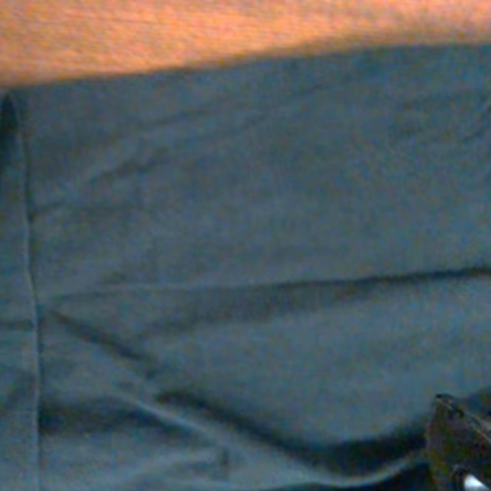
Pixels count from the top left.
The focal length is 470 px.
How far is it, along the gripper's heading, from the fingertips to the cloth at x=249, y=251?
Estimated 4.9 inches.

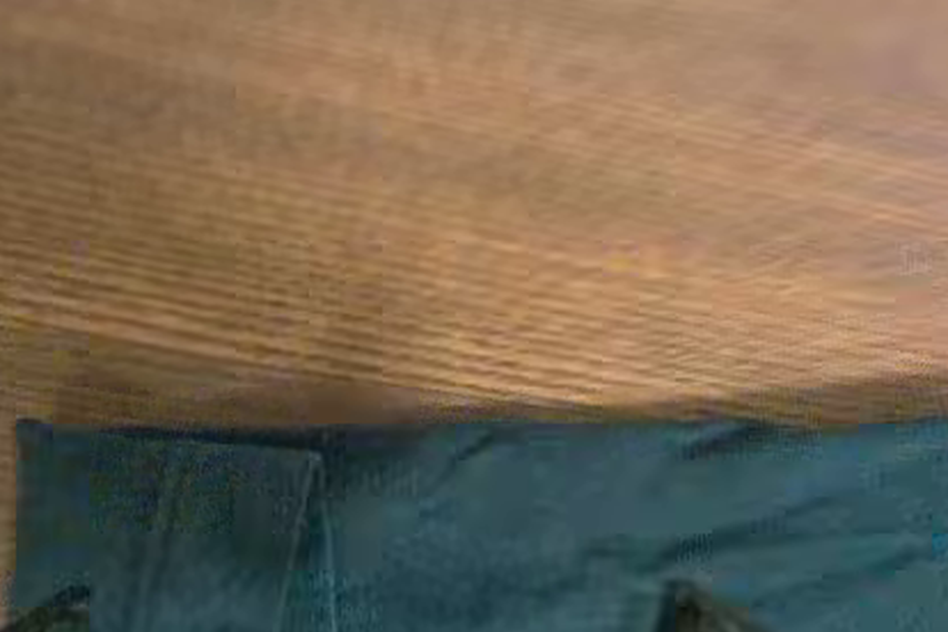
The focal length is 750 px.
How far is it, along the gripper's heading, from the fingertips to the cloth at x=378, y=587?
Estimated 1.3 inches.

